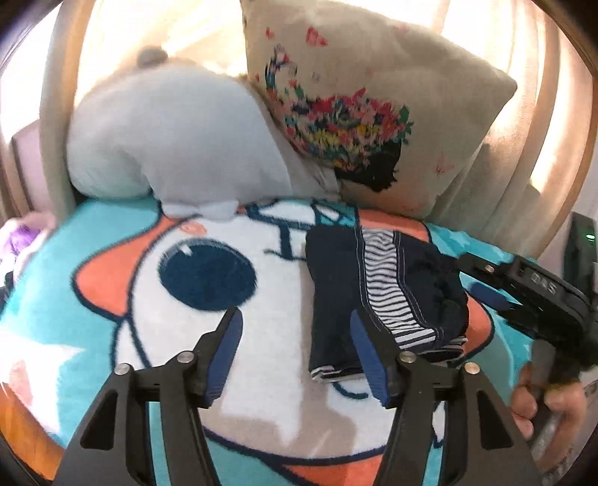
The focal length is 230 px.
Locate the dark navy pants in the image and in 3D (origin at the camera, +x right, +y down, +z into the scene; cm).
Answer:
[385, 295], at (7.6, 3.8, 18.3)

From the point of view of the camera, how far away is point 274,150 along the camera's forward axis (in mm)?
272

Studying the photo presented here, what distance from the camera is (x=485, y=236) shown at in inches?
16.44

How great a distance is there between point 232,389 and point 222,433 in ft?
0.118

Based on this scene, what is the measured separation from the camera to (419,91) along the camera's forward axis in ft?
0.604

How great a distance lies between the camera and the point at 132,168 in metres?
0.230

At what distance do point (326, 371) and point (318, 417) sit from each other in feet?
0.144

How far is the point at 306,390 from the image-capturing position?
14.9 centimetres

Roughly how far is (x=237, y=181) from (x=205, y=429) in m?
0.263

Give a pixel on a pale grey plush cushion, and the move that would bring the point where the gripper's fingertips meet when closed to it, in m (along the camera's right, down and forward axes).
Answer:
(168, 135), offset (-0.146, -0.167, 0.078)

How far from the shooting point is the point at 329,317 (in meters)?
0.156

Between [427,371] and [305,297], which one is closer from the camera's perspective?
[427,371]

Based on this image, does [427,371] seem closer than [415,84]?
Yes

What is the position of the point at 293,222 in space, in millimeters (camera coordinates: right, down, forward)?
(-4, -37, 298)

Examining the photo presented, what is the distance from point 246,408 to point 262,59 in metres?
0.354

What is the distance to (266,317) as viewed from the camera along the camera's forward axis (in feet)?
0.633

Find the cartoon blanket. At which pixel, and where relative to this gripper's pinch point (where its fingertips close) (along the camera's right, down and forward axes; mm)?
(112, 299), offset (-175, 12, 32)

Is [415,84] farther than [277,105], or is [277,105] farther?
[277,105]

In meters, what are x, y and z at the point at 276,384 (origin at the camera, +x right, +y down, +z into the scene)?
(-0.015, 0.099, 0.149)

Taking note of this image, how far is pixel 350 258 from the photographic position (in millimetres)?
203

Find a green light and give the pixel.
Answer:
(590, 237)
